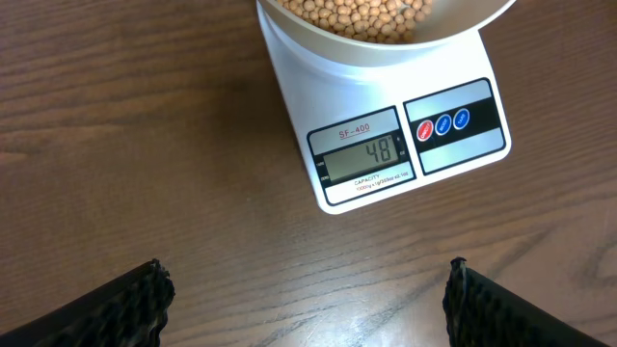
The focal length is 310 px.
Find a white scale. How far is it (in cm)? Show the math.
Location: (401, 125)
Edges: (289, 111), (484, 48)
Size in the image = √((484 - 289)² + (111 - 48)²) = 205 px
Actual size ≈ 15.1 cm
Depth = focal length · actual size / size in the image = 310 · 15.1 / 205 = 22.8 cm
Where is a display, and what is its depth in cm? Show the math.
Location: (371, 154)
Edges: (327, 169), (394, 147)
Size in the image = √((394 - 327)² + (169 - 147)²) = 71 px
Actual size ≈ 5.1 cm
Depth = focal length · actual size / size in the image = 310 · 5.1 / 71 = 22.3 cm
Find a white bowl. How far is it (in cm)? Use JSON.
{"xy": [333, 48], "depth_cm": 15.7}
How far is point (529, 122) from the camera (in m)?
0.249
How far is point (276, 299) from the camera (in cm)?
23.1
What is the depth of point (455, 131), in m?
0.227
